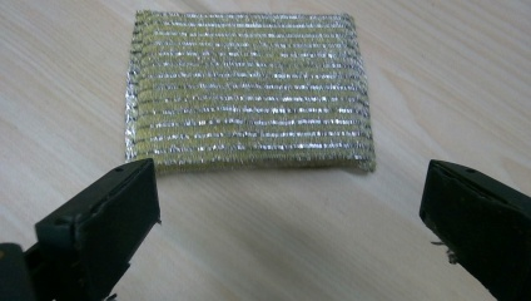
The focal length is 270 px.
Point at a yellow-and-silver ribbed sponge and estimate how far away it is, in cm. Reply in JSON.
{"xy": [246, 97], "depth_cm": 14.2}
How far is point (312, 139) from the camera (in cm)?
14.0
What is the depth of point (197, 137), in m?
0.136
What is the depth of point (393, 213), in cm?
14.4
